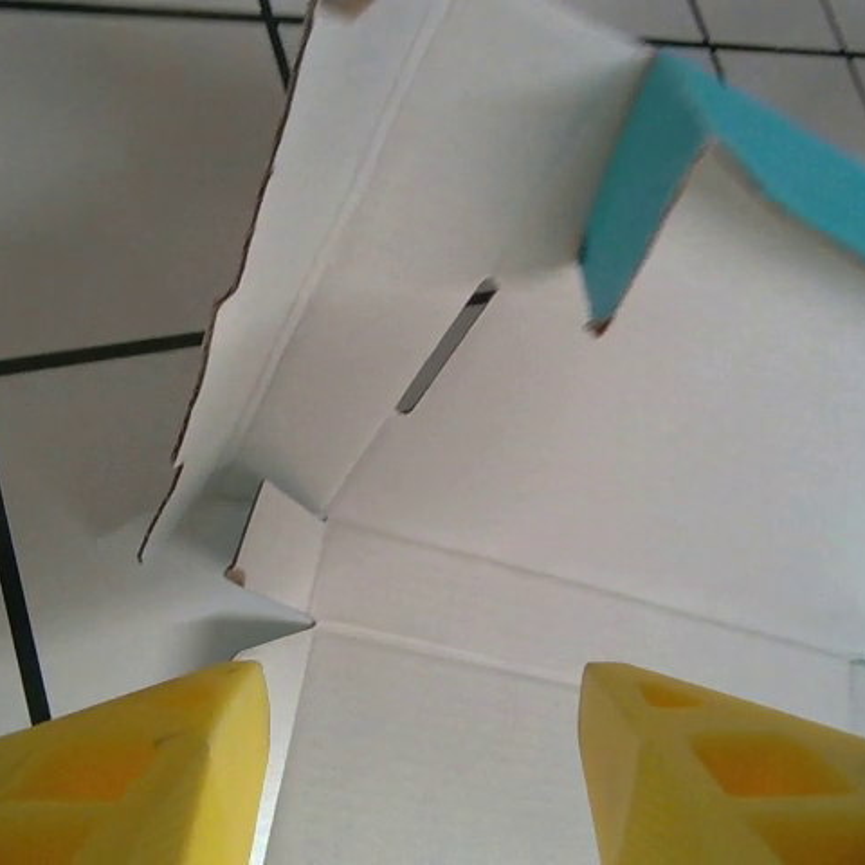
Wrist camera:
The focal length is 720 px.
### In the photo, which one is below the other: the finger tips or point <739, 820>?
Point <739, 820>.

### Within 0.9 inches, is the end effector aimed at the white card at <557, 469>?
no

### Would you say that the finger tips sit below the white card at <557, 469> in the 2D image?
Yes.

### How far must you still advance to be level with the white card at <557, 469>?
About 8.1 centimeters.

